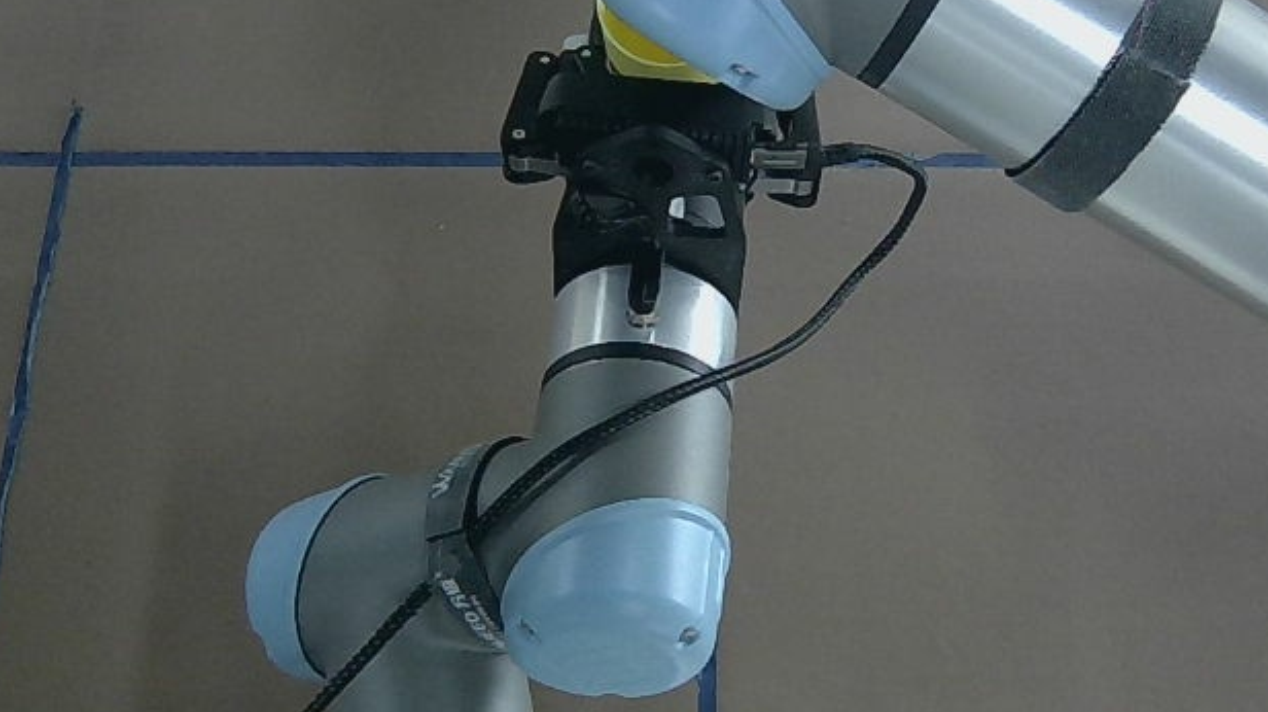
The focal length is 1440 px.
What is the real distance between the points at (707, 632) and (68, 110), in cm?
62.6
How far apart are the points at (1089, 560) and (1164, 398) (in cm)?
11.0
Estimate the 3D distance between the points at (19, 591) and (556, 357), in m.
0.432
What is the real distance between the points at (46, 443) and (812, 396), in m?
0.443
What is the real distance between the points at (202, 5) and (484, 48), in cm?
18.7
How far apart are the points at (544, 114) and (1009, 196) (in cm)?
36.2
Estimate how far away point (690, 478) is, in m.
0.511
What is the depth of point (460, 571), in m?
0.516
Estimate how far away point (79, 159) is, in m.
0.895
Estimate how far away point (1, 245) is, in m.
0.869
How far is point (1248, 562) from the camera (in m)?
0.815
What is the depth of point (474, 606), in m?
0.520
